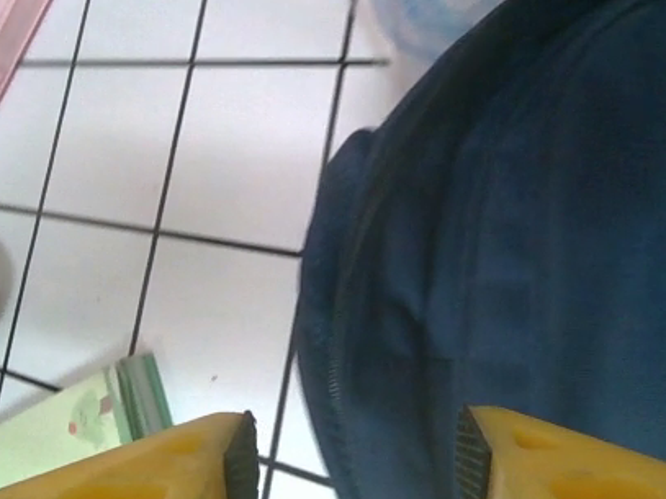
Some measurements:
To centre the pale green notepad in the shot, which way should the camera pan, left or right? Left
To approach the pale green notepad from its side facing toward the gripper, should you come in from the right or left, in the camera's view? Right
